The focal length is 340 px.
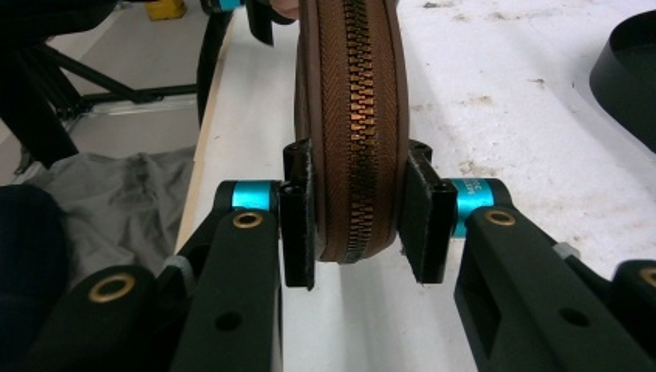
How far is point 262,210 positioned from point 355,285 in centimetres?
10.0

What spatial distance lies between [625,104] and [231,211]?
10.17 inches

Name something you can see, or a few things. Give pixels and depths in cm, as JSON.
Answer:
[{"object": "pouch", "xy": [348, 117], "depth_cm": 9.4}]

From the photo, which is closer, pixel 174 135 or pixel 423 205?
pixel 423 205

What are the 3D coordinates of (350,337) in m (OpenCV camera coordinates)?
(0.010, 0.068, 0.150)

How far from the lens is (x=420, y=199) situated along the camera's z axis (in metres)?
0.089

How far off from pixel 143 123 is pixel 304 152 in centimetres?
154.3

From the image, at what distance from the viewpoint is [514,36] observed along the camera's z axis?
0.310 meters

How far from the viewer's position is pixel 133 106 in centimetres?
150.4

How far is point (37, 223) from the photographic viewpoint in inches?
10.60

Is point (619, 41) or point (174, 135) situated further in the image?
point (174, 135)

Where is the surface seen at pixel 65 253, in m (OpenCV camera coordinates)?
(-0.220, 0.057, 0.280)

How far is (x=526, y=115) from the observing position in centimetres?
23.6

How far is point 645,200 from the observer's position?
0.596 feet

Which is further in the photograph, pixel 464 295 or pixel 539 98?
pixel 539 98

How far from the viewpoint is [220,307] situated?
52 mm

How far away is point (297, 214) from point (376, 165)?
0.092 ft

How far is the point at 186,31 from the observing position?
1.966 metres
